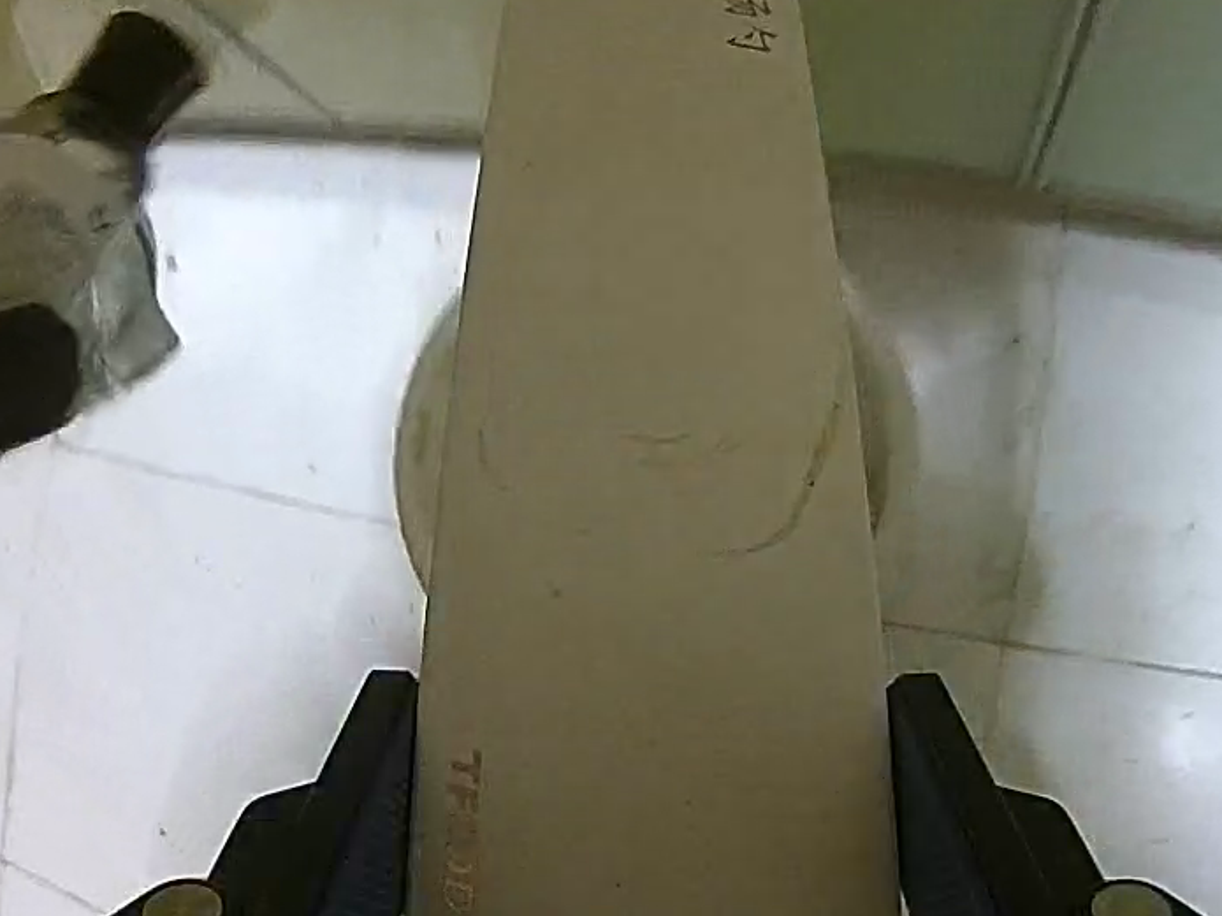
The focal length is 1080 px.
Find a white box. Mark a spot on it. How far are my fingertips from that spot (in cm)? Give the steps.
Where the fingertips would meet: at (651, 732), depth ~ 12.9 cm
White box: at (658, 507), depth ~ 12.8 cm
Forward = object depth - fingertip depth = 12.8 - 12.9 = -0.1 cm
Right of the fingertips ~ 0.1 cm
Down from the fingertips ~ -2.8 cm
Straight-line distance = sqrt(forward**2 + right**2 + down**2) = sqrt((-0.1)**2 + 0.1**2 + (-2.8)**2) = 2.8 cm
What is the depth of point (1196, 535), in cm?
47.3
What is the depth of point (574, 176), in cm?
15.3
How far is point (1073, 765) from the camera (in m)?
0.47
